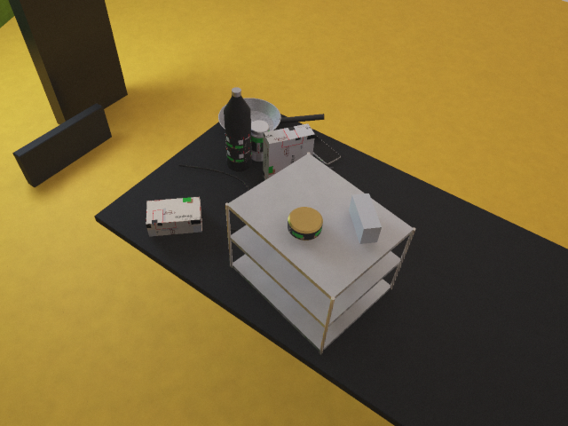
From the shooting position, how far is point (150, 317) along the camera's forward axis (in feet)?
7.347

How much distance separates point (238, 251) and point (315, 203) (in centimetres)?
35.1

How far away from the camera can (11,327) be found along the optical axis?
2179 millimetres

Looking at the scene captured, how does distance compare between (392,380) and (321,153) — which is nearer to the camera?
(392,380)

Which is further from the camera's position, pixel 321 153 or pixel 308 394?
pixel 308 394

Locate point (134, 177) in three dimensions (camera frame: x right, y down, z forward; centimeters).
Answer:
(-89.0, -20.9, 283.4)

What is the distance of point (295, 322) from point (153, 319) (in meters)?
1.149

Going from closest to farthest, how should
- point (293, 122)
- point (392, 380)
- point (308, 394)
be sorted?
point (392, 380), point (293, 122), point (308, 394)

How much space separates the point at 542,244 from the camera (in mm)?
1530

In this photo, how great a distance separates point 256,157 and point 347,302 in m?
0.713

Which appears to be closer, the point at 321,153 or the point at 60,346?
the point at 321,153

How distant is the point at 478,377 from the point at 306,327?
0.460 m

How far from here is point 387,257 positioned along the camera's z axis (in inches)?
50.79

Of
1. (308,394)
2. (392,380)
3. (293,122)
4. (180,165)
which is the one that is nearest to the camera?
(392,380)

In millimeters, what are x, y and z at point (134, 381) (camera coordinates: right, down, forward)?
(-640, 720, 2039)

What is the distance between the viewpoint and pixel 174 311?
7.433 ft

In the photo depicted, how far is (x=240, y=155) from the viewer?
163.7cm

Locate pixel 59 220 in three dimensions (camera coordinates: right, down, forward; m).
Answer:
(-1.222, 0.041, 2.599)

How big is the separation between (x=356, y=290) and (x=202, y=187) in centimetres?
68.5

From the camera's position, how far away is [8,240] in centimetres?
249.5

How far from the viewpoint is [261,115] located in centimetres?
190.1

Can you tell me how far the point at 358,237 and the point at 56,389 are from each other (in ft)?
5.174

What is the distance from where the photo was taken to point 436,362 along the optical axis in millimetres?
1253
